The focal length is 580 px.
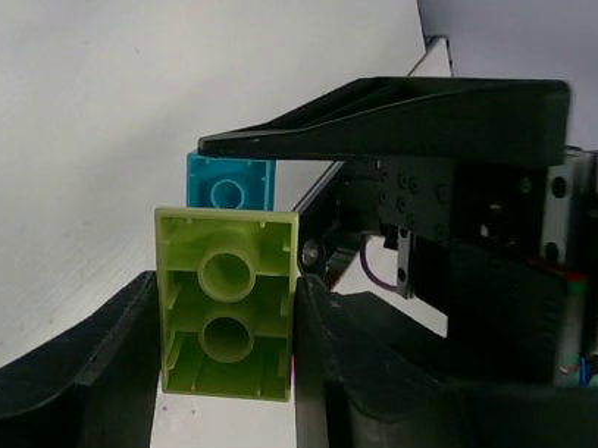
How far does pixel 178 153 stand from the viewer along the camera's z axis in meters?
0.446

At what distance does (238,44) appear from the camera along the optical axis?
0.479 m

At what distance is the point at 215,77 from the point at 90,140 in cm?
12.8

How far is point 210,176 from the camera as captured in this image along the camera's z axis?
0.217 m

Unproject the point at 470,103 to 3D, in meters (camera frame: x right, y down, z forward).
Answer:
(0.049, -0.034, 0.169)

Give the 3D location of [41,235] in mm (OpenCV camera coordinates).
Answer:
(-169, 8, 364)

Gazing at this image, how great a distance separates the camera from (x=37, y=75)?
342mm

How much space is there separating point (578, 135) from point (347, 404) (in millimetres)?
813

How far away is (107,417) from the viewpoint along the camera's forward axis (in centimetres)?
8.5

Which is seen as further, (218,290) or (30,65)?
(30,65)

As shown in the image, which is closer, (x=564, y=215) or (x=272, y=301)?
(x=272, y=301)

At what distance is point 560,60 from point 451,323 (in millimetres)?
620

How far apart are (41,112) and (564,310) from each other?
0.312 meters

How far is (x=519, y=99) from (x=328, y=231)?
0.463 metres

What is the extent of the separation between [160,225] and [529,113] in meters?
0.101

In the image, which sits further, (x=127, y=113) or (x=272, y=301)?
(x=127, y=113)

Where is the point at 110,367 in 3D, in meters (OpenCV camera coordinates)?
(-0.029, 0.022, 0.086)

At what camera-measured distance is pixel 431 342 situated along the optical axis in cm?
21.4

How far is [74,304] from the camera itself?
39.3 cm

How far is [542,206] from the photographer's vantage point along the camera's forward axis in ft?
0.614

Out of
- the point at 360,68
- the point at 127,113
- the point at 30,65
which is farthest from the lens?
the point at 360,68

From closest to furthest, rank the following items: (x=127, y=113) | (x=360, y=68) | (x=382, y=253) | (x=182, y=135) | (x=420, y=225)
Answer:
1. (x=420, y=225)
2. (x=127, y=113)
3. (x=182, y=135)
4. (x=360, y=68)
5. (x=382, y=253)

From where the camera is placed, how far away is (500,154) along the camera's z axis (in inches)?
6.52
